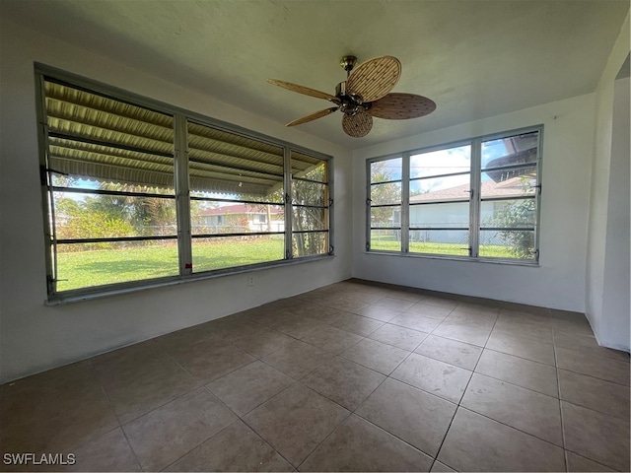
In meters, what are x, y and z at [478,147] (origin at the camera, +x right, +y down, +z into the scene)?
(2.57, -1.40, 3.85)

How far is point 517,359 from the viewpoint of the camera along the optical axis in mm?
2156

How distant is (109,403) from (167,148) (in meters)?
2.45

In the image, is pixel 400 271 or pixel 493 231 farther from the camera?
pixel 400 271

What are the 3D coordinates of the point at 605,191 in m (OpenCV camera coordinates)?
(2.81, -0.43, 2.37)

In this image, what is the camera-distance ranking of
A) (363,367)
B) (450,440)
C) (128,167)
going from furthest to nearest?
(128,167), (363,367), (450,440)

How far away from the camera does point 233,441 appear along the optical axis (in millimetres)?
1374

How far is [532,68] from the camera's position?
8.16ft

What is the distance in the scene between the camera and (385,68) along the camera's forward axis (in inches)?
66.0

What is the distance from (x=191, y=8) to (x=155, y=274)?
2.45m

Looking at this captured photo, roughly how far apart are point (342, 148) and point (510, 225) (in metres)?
3.17

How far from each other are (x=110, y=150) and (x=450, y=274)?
4896mm

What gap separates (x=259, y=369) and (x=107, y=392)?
109 centimetres

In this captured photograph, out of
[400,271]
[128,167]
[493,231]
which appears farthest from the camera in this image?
[400,271]

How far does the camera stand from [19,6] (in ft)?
5.73

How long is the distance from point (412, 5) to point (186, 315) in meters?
3.61

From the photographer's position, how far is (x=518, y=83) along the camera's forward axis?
276 cm

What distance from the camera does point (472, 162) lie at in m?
3.91

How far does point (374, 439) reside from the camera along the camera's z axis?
1.38m

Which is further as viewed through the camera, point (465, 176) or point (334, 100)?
point (465, 176)

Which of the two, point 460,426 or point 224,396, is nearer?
point 460,426

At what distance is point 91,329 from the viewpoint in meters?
2.28

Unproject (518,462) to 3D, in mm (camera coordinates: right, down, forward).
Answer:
(1018, 1137, 1230)
